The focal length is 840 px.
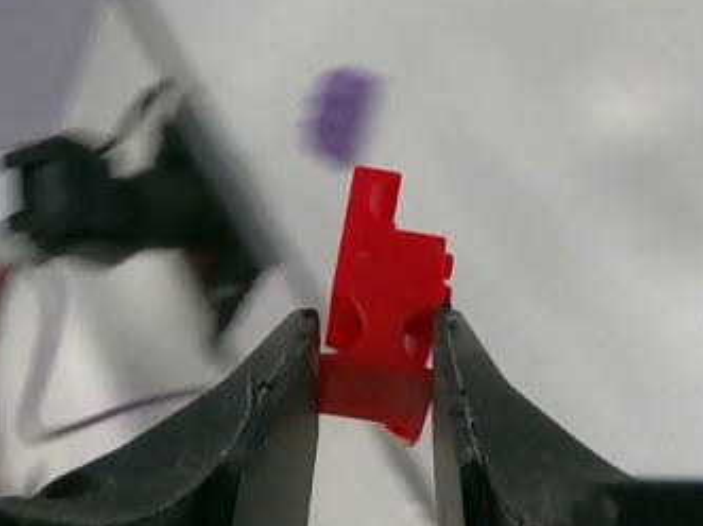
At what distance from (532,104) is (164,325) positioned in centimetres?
43.6

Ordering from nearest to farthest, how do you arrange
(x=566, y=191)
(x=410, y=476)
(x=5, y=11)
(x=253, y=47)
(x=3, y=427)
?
(x=566, y=191)
(x=410, y=476)
(x=253, y=47)
(x=5, y=11)
(x=3, y=427)

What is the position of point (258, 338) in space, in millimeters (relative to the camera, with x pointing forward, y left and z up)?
(610, 66, -54)

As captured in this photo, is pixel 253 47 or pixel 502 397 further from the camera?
pixel 253 47

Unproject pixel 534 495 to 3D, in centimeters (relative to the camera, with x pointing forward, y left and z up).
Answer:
(7.2, -1.6, -2.0)

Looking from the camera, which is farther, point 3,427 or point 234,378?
point 3,427

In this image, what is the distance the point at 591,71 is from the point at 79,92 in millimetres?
635

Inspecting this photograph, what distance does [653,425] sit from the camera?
1.212 ft

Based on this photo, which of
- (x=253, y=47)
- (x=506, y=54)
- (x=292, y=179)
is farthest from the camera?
(x=253, y=47)

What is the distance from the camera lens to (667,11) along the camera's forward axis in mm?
361

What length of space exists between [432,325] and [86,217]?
1.519 ft

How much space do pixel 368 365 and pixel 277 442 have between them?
0.054 m

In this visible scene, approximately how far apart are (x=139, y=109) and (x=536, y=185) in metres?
0.457

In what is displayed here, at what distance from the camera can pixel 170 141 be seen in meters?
0.705

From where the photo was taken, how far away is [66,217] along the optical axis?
564mm

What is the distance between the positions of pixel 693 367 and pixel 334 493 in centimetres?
26.8

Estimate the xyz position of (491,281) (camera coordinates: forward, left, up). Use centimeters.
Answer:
(44.4, -7.5, -0.9)

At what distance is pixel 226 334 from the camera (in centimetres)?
64.4

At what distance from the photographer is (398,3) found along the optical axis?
19.75 inches

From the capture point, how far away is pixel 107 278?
2.762 ft

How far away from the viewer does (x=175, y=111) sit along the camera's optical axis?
0.707 metres

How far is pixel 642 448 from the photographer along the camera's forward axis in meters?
0.373

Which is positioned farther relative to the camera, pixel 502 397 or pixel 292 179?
pixel 292 179
